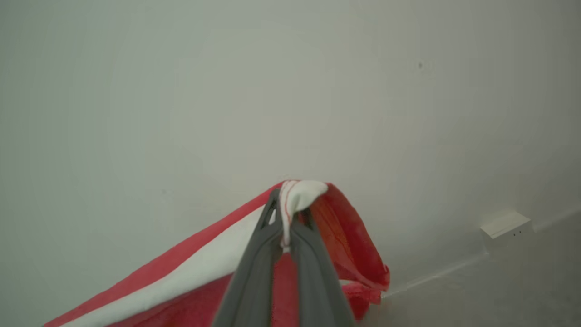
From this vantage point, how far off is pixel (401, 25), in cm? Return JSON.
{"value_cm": 31.3}
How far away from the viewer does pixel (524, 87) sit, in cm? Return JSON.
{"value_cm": 31.7}
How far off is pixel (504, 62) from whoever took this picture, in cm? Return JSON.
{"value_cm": 30.9}
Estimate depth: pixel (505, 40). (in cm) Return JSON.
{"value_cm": 29.5}
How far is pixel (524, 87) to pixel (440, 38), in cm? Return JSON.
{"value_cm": 15.3}
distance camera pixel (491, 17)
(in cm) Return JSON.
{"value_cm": 28.8}
